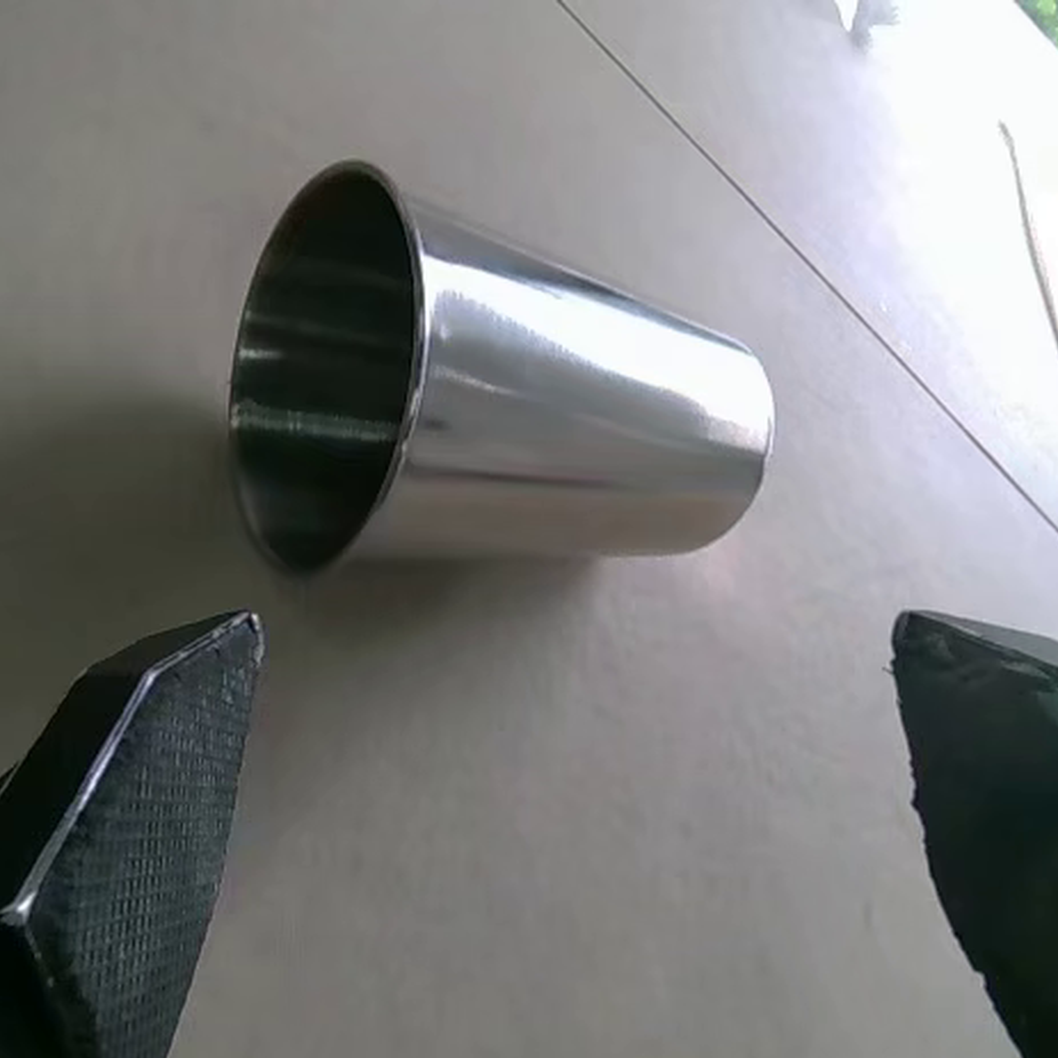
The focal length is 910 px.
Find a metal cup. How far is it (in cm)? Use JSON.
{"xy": [490, 412], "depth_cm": 12.6}
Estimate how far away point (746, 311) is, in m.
0.258
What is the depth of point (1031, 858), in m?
0.073
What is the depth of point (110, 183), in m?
0.160
